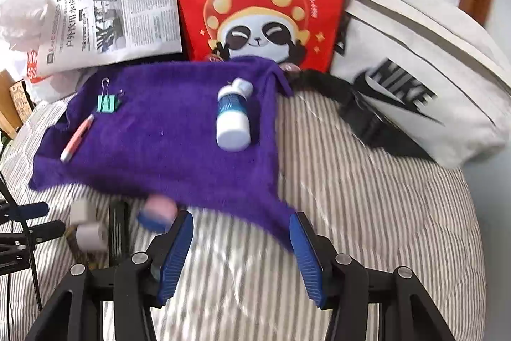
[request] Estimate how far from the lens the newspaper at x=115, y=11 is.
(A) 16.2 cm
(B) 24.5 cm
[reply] (B)
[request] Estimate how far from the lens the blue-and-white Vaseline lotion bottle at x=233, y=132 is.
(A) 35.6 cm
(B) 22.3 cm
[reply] (B)
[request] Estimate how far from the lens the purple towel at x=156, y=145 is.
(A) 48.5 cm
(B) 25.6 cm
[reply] (B)
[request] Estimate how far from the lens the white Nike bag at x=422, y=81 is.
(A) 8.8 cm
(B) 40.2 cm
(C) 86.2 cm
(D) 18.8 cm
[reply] (D)
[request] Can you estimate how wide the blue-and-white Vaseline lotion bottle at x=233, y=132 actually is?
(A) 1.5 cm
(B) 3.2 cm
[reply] (B)
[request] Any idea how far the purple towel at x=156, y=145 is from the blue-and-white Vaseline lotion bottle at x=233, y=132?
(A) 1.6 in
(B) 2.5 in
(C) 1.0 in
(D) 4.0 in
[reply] (D)
